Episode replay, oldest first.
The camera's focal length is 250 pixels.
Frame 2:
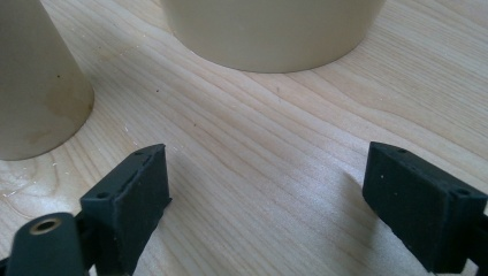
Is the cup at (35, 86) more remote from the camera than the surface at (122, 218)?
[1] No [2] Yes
2

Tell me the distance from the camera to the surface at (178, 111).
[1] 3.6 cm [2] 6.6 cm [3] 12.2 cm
3

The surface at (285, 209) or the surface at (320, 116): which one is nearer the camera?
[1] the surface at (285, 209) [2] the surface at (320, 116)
1

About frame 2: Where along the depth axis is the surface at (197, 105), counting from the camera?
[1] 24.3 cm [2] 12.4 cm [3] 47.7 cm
2

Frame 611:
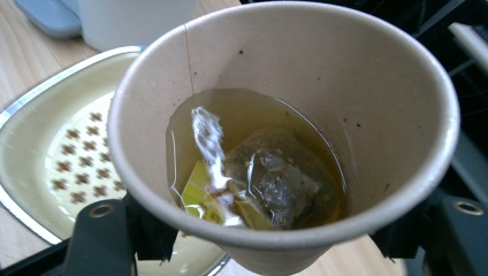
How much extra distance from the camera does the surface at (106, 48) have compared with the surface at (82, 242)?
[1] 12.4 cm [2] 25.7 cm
2

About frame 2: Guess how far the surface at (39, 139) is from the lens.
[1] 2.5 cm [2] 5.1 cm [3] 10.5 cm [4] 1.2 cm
3

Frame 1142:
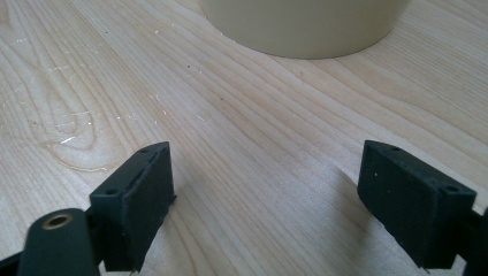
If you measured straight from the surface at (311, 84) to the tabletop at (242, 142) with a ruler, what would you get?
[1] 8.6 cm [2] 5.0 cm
2

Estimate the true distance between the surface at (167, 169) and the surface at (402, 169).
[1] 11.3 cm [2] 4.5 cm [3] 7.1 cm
3

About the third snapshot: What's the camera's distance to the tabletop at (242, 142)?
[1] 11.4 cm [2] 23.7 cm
1

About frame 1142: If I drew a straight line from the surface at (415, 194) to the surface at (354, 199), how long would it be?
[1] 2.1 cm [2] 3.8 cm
2

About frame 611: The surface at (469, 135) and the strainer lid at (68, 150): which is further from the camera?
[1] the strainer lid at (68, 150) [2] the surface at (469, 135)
2

